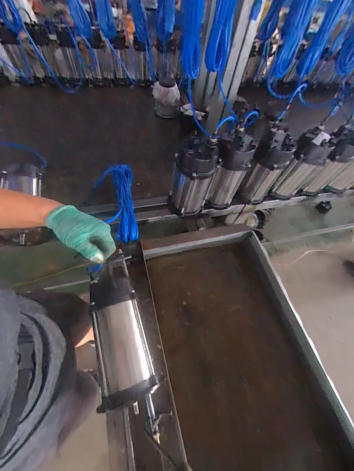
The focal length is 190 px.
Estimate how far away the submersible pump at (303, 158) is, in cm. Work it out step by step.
Endpoints: (322, 126), (282, 199)
Actual span: about 32.6 cm
Apparent span = sqrt((322 - 282)^2 + (199 - 126)^2) = 83 px
Distance from the camera = focal length * actual span / apparent span = 190 * 32.6 / 83 = 74.6 cm
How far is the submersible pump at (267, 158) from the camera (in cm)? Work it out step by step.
Endpoints: (287, 128), (245, 203)
Actual span: about 32.3 cm
Apparent span = sqrt((287 - 245)^2 + (203 - 128)^2) = 86 px
Distance from the camera = focal length * actual span / apparent span = 190 * 32.3 / 86 = 71.4 cm
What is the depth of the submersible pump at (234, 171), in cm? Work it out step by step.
Endpoints: (242, 123), (214, 208)
Actual span: about 32.1 cm
Apparent span = sqrt((242 - 214)^2 + (208 - 123)^2) = 89 px
Distance from the camera = focal length * actual span / apparent span = 190 * 32.1 / 89 = 68.5 cm
